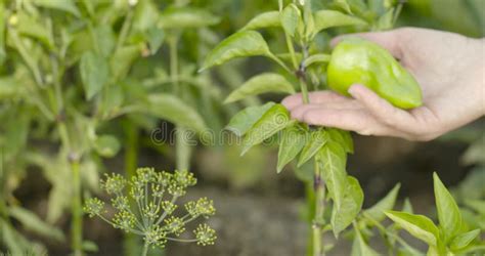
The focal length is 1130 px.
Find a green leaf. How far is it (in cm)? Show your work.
Position in the image: (237, 48)
Edge pixels: (200, 70), (263, 39)
Size in the image = √((263 − 200)² + (70 − 39)²) = 70 px
Real size ≈ 6.0 cm
Distance = focal length × real size ÷ size in the image = 1130 × 6.0 ÷ 70 = 96.9 cm
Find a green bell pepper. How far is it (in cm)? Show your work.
Position in the image: (372, 73)
Edge pixels: (332, 53), (422, 96)
Size in the image = √((422 − 332)² + (96 − 53)²) = 100 px
Real size ≈ 8.8 cm
Distance = focal length × real size ÷ size in the image = 1130 × 8.8 ÷ 100 = 99.4 cm
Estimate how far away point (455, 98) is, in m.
1.07
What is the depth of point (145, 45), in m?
1.15
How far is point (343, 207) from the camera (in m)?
0.95
